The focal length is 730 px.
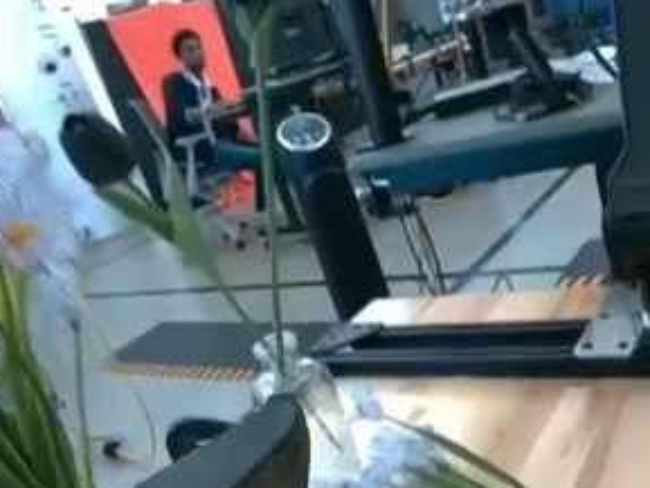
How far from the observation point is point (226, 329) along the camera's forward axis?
3.45m

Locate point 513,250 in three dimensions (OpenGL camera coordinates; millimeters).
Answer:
(860, -30, -3239)

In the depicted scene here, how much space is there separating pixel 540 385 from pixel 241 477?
0.56m

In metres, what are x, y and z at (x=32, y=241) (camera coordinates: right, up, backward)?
(-0.075, 0.000, -0.202)

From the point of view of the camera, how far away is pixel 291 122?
164.9 centimetres

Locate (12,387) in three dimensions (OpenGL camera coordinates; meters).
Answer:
(-0.081, -0.038, -0.201)

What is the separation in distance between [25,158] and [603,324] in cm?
52.3

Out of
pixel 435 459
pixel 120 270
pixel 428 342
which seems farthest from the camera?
pixel 120 270

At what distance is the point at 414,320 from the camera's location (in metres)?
0.79

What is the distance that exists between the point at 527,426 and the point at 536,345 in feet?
0.36

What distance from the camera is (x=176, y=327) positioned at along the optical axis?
12.129ft

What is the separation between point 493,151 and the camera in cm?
93.5

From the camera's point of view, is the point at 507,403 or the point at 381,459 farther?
the point at 507,403

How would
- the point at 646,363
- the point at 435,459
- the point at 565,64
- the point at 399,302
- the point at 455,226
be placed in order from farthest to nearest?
the point at 455,226
the point at 565,64
the point at 399,302
the point at 646,363
the point at 435,459

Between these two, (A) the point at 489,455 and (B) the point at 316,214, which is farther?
(B) the point at 316,214

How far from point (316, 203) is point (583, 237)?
1902 millimetres

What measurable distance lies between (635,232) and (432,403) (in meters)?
0.23

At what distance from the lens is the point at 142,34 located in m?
5.40

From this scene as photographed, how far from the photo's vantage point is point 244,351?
3.11 m

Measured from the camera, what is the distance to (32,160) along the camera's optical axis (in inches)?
8.27

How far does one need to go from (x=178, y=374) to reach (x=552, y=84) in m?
2.46

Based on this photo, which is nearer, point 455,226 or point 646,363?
point 646,363

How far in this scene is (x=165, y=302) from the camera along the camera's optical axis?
13.501 feet
